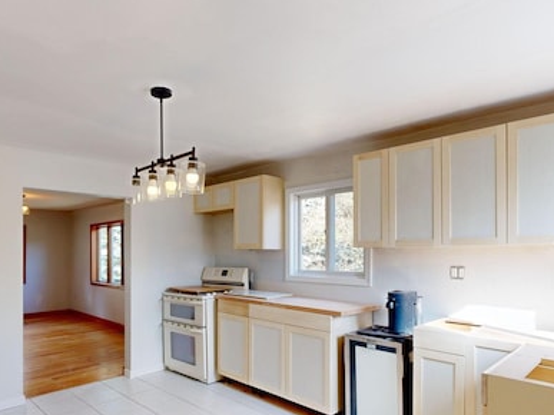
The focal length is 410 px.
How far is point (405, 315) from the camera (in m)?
3.012
